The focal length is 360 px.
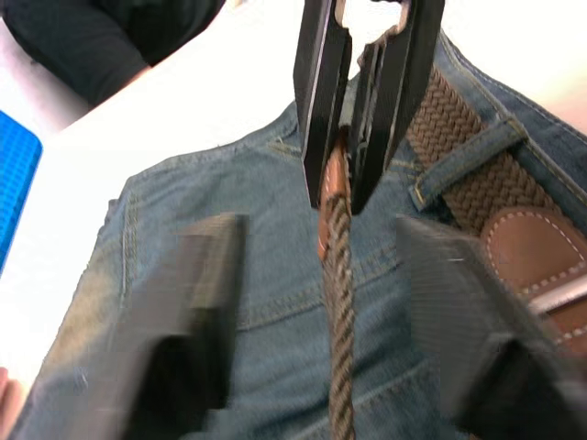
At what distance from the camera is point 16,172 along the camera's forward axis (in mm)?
502

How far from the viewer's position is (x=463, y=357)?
0.207ft

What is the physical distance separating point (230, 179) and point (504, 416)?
222 mm

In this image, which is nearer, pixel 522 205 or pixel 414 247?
pixel 414 247

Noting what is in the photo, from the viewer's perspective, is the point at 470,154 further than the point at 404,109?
Yes

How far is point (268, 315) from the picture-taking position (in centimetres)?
18.8

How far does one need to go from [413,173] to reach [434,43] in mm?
88

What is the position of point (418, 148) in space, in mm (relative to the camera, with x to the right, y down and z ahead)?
(59, -34, 170)

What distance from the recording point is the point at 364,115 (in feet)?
0.325

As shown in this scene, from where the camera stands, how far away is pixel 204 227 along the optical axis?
0.079 metres

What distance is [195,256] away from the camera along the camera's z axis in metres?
0.069

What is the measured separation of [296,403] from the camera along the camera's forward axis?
0.153 metres

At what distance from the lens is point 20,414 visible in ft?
0.716

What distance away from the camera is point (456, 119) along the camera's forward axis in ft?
0.526

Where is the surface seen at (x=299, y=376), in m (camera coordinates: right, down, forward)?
(0.003, 0.071, 0.162)

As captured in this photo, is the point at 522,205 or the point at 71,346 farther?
the point at 71,346

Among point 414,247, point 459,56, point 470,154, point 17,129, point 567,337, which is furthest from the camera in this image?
point 17,129

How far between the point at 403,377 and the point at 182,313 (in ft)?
0.370

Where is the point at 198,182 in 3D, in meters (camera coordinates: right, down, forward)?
(-0.068, -0.026, 0.262)

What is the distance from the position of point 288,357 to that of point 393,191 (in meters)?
0.096

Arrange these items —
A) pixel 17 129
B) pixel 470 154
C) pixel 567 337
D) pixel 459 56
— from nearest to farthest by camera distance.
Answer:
pixel 567 337, pixel 470 154, pixel 459 56, pixel 17 129

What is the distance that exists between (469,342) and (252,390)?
0.419 feet
